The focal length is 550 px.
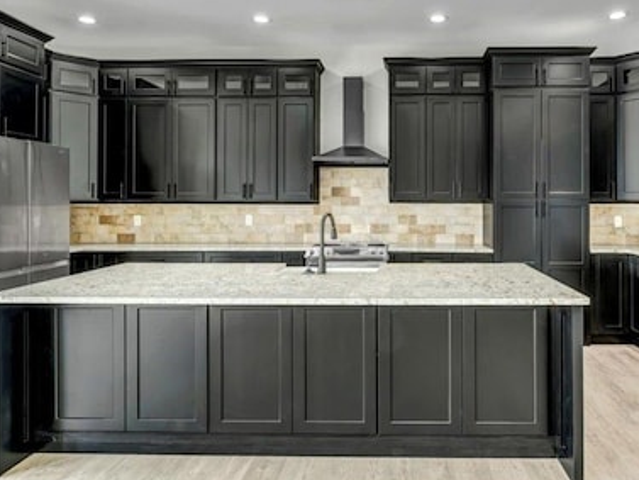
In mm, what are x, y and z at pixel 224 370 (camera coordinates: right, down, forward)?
(-465, 656, 2963)

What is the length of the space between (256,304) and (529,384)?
1419 mm

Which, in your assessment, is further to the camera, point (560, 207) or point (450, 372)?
point (560, 207)

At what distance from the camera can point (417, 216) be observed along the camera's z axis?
18.3 ft

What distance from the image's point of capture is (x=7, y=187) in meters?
4.19

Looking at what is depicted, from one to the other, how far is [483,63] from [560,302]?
3224 mm

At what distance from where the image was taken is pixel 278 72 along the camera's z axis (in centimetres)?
537

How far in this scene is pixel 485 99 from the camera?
4972 mm

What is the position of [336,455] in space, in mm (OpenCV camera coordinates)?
(103, 1098, 2937)

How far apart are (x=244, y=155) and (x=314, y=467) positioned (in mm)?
3362

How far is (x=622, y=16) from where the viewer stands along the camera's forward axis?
3947 mm

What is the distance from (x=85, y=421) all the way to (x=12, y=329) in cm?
59

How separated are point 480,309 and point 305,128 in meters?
3.14

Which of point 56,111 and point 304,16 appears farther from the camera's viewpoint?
point 56,111

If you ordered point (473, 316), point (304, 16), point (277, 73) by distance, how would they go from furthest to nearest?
point (277, 73), point (304, 16), point (473, 316)

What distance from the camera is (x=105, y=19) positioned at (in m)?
4.66

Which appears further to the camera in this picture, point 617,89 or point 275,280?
point 617,89

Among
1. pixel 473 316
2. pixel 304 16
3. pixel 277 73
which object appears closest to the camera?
pixel 473 316

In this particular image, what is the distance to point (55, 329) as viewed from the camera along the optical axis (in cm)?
311

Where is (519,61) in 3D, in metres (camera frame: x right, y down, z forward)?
(1.80, -1.60, 4.65)

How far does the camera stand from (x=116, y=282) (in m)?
3.16

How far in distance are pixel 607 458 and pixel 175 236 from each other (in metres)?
4.59

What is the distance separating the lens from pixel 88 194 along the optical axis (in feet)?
18.5
